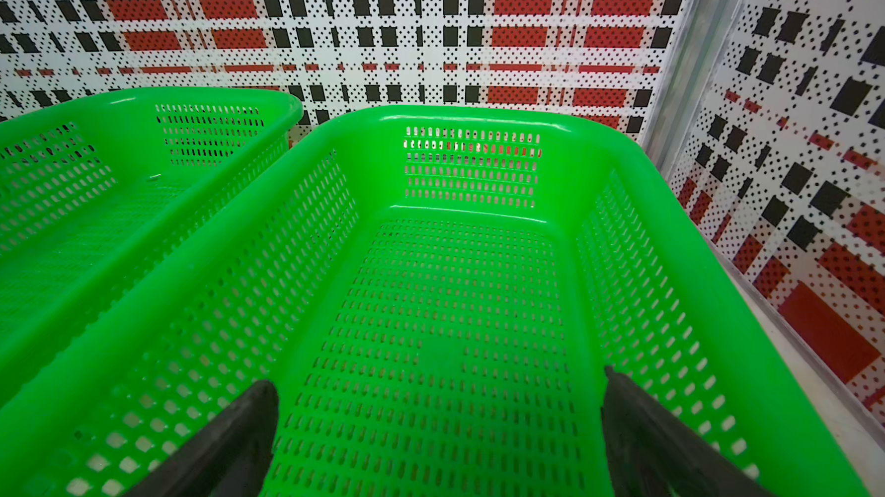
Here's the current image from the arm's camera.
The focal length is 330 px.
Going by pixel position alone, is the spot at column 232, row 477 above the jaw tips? no
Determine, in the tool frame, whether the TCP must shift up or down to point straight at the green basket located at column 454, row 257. down
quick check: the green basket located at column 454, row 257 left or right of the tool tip right
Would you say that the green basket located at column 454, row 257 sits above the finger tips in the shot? yes
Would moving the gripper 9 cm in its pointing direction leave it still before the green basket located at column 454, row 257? yes
